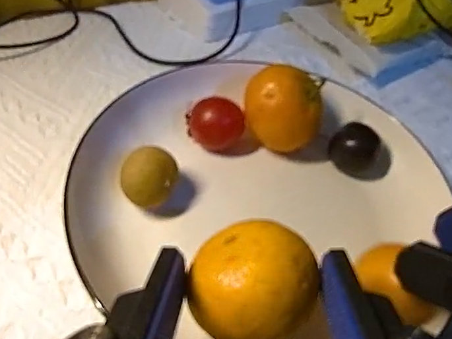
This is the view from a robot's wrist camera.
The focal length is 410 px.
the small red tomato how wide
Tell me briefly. 2.8cm wide.
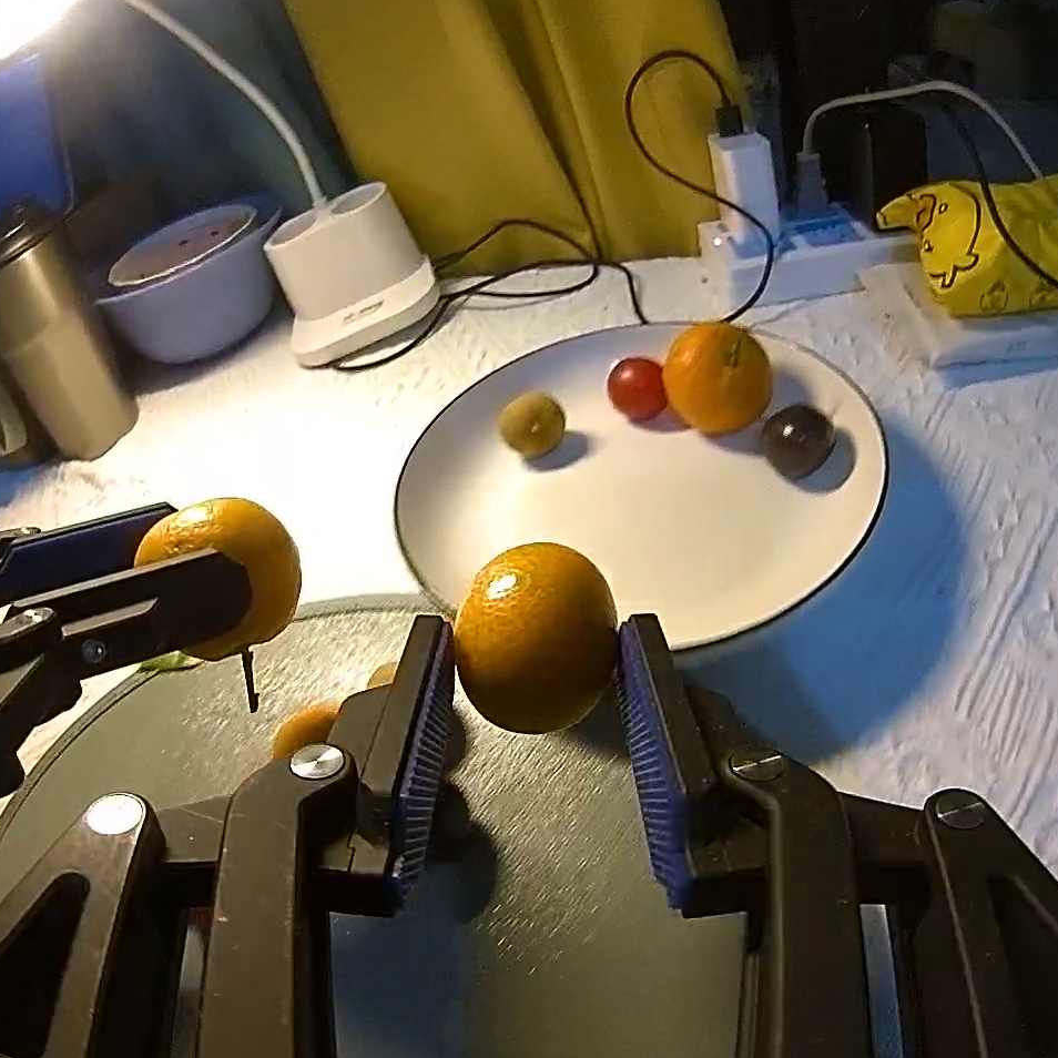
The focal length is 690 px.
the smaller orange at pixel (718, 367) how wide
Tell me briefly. 4.3cm wide.
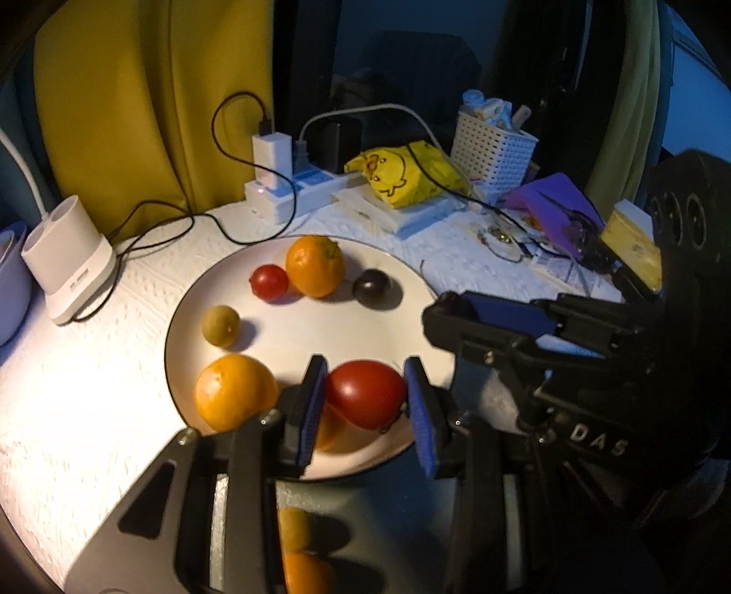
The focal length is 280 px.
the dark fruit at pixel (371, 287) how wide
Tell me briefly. 2.5cm wide.
